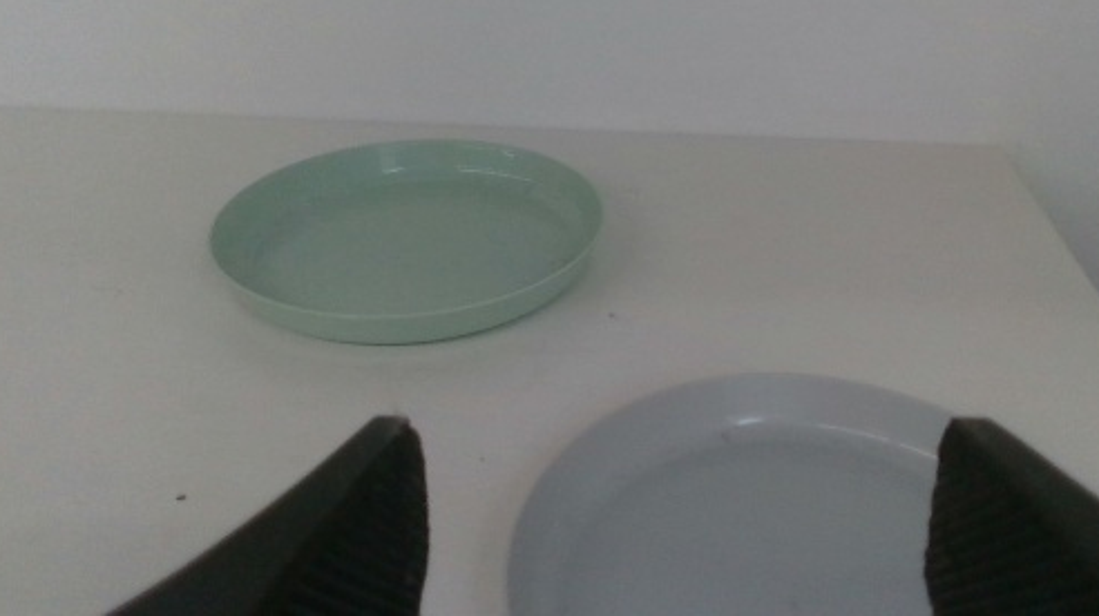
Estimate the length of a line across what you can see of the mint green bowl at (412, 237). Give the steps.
Actual size ≈ 18.0 cm
Opposite edges: (211, 253), (596, 232)
Apparent size = √((596 - 211)² + (253 - 232)²) = 386 px
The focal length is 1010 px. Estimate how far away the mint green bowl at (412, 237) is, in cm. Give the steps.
Depth = focal length × actual size / apparent size = 1010 × 18.0 / 386 = 47.1 cm
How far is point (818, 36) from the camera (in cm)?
61.1
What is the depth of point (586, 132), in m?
0.64
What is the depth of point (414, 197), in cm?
54.9
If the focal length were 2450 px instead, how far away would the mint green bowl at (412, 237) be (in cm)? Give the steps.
Depth = focal length × actual size / apparent size = 2450 × 18.0 / 386 = 114.2 cm
